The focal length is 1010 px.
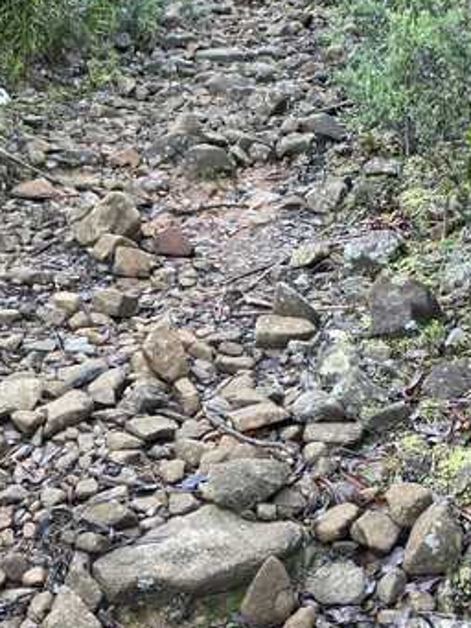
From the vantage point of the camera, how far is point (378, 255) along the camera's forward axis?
4043mm

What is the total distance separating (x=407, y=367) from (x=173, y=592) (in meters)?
1.18

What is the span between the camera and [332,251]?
169 inches

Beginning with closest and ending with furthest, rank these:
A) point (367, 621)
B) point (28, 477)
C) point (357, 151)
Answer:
point (367, 621)
point (28, 477)
point (357, 151)

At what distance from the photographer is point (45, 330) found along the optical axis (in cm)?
398

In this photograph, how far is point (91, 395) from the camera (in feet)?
11.2

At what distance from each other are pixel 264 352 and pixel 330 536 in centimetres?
109

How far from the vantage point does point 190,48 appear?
797 cm

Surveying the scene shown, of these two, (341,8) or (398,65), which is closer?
(398,65)

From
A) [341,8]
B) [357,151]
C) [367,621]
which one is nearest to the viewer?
[367,621]

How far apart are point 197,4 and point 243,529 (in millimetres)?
7395

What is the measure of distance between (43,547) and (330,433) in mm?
927

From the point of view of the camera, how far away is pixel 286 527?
272cm

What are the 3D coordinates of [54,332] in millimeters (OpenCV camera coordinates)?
(-713, 74, 3964)

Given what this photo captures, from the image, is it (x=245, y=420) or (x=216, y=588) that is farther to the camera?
(x=245, y=420)

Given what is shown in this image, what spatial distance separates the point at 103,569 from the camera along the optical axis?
2.66 meters

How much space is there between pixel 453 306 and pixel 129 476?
1.31 meters

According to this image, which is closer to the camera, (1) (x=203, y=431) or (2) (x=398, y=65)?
(1) (x=203, y=431)

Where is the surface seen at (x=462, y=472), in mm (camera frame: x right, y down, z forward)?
(618, 432, 2748)

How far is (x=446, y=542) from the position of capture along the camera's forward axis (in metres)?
2.53

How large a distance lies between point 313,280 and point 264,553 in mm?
1690

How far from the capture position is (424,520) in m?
2.62

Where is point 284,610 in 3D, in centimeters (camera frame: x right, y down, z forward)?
(12, 75, 254)
